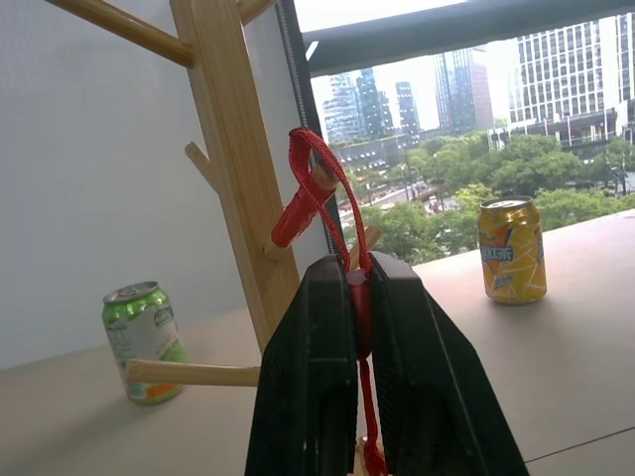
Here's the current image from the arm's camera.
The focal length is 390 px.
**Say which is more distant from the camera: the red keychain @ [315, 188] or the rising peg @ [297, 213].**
the rising peg

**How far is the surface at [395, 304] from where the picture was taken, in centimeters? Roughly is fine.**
7 centimeters

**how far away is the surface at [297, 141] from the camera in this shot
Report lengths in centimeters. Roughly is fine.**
10 centimeters

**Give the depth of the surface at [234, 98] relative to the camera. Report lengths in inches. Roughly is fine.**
6 inches

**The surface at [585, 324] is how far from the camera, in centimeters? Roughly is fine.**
35 centimeters

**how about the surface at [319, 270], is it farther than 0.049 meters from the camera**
yep

